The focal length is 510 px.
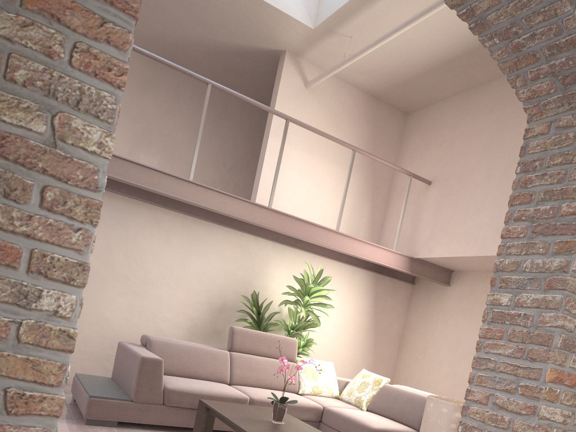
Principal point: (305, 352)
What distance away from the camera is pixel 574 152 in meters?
2.15

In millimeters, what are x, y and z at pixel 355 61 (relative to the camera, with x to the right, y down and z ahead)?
(585, -3406, 5975)

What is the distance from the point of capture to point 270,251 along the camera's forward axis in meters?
6.20

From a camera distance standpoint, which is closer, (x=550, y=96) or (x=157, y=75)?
(x=550, y=96)

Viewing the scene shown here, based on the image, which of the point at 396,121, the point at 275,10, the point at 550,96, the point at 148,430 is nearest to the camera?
the point at 550,96

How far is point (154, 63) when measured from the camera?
694cm

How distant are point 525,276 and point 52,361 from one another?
193 centimetres

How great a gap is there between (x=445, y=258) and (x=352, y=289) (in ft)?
4.41

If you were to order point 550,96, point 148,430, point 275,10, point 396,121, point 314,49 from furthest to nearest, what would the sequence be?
point 396,121 > point 314,49 > point 275,10 > point 148,430 > point 550,96

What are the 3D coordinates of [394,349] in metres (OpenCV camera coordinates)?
(1.28, -0.05, 7.37)

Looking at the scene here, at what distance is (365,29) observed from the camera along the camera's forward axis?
5.33 metres

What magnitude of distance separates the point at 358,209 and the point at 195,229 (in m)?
2.31

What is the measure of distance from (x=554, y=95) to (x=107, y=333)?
15.1ft

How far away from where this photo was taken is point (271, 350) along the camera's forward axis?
5.33 meters

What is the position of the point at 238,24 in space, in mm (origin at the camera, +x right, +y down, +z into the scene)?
(-746, -3679, 5723)

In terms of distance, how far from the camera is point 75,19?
1104 mm

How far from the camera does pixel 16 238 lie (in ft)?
3.65

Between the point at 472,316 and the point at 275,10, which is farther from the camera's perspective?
the point at 472,316

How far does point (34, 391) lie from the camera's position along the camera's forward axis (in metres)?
1.16

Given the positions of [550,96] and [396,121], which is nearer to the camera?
[550,96]

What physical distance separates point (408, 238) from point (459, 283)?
0.89 metres

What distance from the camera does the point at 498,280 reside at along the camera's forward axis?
239cm

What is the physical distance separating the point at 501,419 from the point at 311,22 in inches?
201
